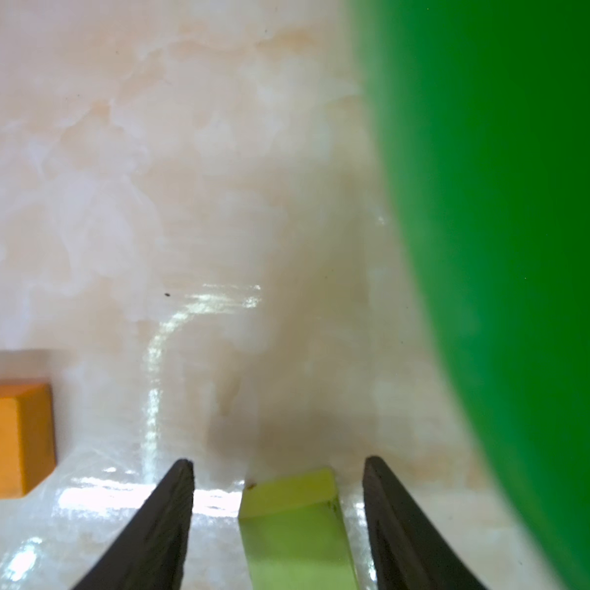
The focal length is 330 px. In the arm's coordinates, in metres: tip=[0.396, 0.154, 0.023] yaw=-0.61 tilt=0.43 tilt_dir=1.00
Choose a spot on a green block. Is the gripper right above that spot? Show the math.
Green block: at (294, 531)
Spot straight below the gripper: (275, 450)
Offset right in the image: about 0.006 m
Offset up in the image: about -0.012 m
Image right, in the arm's axes = (cos(yaw), sin(yaw)) = (cos(-0.61), sin(-0.61)) = (0.820, -0.573)
Image up, in the arm's axes = (-sin(yaw), cos(yaw)) = (0.573, 0.820)
Move = offset right * image right + offset up * image up = 0.006 * (0.820, -0.573) + (-0.012) * (0.573, 0.820) = (-0.002, -0.013) m
Goal = tip + move = (0.396, 0.154) + (-0.002, -0.013) = (0.394, 0.141) m
Length of the move = sqrt((-0.002)^2 + (-0.013)^2) = 0.013 m
Lined up (within 0.02 m)? 0.013 < 0.02, so yes
